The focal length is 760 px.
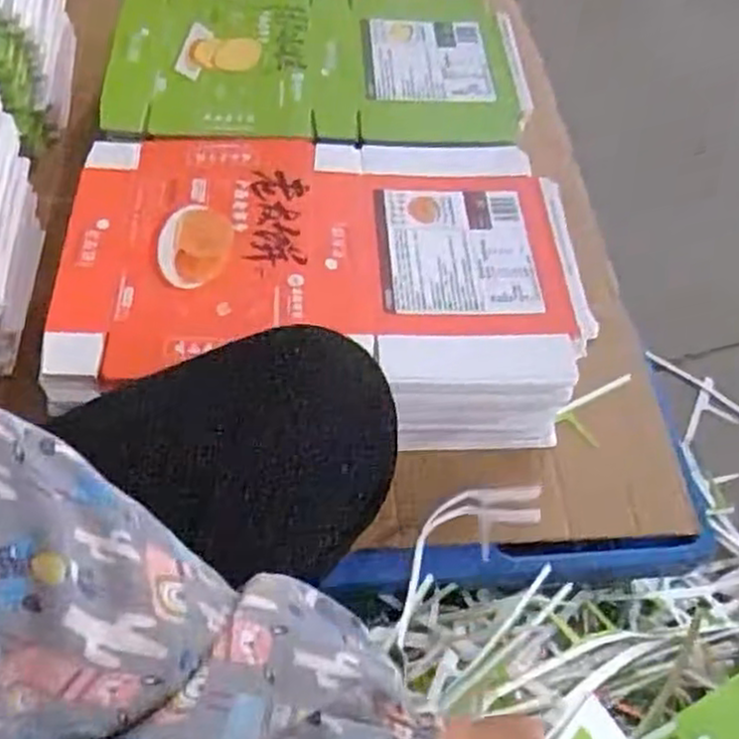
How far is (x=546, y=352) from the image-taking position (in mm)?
650

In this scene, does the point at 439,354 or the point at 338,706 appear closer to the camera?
the point at 338,706

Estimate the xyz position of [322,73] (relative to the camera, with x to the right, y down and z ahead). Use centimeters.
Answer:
(-5.4, -33.7, 86.7)

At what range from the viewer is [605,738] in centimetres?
45.6

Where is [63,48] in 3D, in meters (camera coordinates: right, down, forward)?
(-0.386, -0.404, 0.959)

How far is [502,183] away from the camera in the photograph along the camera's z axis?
77.0 centimetres

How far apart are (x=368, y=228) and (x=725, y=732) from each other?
0.51 meters

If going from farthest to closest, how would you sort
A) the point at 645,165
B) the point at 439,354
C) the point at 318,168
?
1. the point at 645,165
2. the point at 318,168
3. the point at 439,354

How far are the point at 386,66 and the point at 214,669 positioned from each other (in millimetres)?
741

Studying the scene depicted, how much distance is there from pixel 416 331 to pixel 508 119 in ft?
1.06

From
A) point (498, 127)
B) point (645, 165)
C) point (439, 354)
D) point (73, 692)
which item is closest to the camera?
point (73, 692)

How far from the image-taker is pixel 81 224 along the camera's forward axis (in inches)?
28.03

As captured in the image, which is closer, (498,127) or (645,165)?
(498,127)

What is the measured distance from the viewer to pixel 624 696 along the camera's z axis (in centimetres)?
60.9

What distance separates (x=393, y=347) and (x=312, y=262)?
11.4cm

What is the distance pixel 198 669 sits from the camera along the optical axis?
11.75 inches

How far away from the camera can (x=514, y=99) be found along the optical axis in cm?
83.5

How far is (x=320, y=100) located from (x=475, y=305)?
1.035 ft

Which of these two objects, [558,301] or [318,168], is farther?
[318,168]

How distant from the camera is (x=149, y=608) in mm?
287

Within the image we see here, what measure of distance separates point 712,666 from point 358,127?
0.63 metres

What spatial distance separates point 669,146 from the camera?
3.312 feet

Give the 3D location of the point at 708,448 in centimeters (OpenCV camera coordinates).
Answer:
(39.8, 9.3, 89.4)
